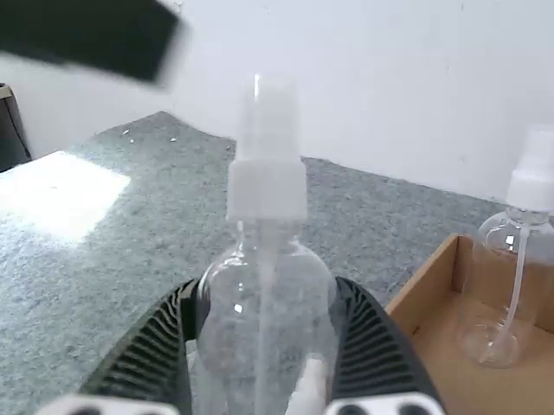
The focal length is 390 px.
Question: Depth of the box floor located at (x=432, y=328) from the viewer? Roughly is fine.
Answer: approx. 29 centimetres

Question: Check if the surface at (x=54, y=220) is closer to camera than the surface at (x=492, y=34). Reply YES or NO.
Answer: NO

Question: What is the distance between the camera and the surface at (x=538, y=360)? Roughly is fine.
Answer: approx. 26 centimetres

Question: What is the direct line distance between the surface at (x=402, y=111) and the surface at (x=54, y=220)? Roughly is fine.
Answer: approx. 43 centimetres

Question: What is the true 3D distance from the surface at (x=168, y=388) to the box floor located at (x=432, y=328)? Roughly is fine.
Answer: approx. 26 centimetres

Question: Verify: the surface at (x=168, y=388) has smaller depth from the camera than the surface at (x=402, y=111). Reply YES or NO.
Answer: YES

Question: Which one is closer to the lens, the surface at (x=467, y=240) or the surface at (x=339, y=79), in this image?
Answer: the surface at (x=467, y=240)

